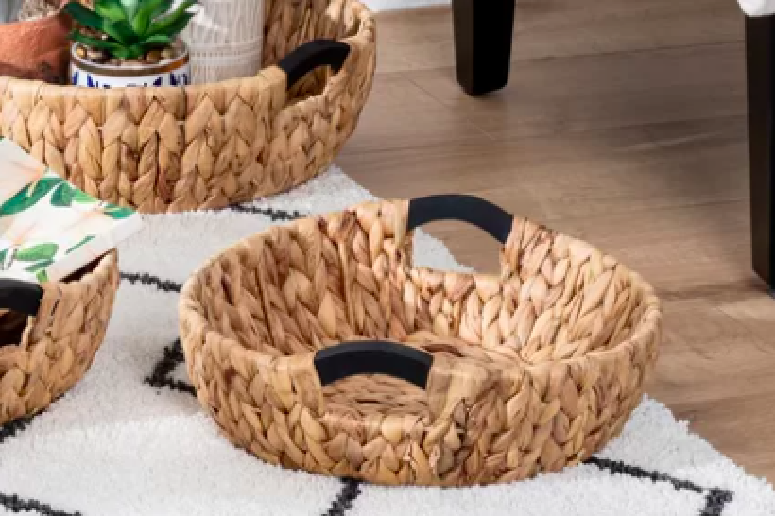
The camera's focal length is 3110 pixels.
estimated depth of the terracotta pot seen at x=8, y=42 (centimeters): 263.9
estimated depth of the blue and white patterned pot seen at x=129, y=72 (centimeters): 255.4
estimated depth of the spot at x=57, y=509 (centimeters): 204.6
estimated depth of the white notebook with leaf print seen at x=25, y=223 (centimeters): 224.4
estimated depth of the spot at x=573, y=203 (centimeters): 259.0
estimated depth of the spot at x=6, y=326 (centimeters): 218.6
